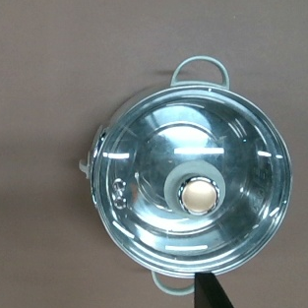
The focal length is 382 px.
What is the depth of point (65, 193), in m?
0.609
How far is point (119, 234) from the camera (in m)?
0.484
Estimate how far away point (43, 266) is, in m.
0.624
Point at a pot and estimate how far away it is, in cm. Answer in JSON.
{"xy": [194, 193], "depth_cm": 41.6}
